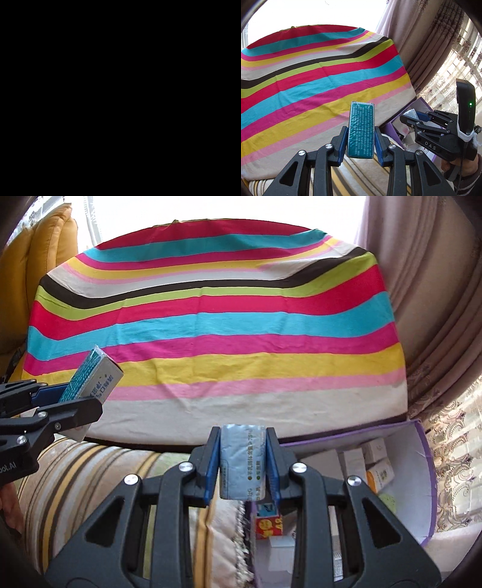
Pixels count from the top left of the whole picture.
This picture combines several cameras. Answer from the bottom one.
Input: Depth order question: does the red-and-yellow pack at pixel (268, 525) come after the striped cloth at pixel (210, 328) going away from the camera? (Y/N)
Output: N
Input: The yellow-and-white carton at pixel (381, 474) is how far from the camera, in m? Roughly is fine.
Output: 0.24 m
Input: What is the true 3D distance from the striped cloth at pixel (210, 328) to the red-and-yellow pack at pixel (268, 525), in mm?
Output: 317 mm
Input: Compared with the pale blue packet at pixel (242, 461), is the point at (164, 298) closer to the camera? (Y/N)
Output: N
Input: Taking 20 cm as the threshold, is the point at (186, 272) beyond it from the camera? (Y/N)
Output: Y
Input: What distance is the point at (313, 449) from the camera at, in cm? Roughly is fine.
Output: 24 cm
